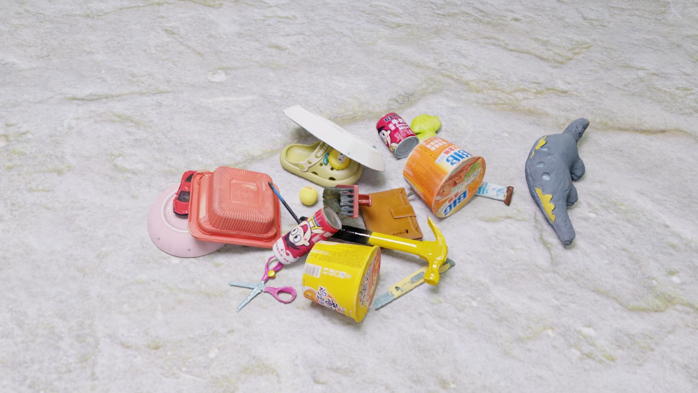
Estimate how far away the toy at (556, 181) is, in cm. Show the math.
Opposite edges: (581, 118), (563, 244)
Real span across the view ≈ 28.0 cm
Span in pixels = √((581 − 563)² + (244 − 118)²) = 127 px
Focal length ≈ 500 px
Distance from the camera = focal length × real span / span in pixels = 500 × 28.0 / 127 = 110.2 cm
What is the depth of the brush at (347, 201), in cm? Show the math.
Opposite edges: (322, 201), (371, 201)
Real span across the view ≈ 9.8 cm
Span in pixels = 371 − 322 = 49 px
Distance from the camera = focal length × real span / span in pixels = 500 × 9.8 / 49 = 100.0 cm
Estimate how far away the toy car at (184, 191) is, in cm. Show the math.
Opposite edges: (189, 170), (180, 216)
Real span across the view ≈ 9.5 cm
Span in pixels = √((189 − 180)² + (216 − 170)²) = 47 px
Distance from the camera = focal length × real span / span in pixels = 500 × 9.5 / 47 = 101.1 cm
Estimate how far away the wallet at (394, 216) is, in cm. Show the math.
Opposite edges: (360, 212), (414, 212)
Real span across the view ≈ 11.3 cm
Span in pixels = 414 − 360 = 54 px
Distance from the camera = focal length × real span / span in pixels = 500 × 11.3 / 54 = 104.6 cm
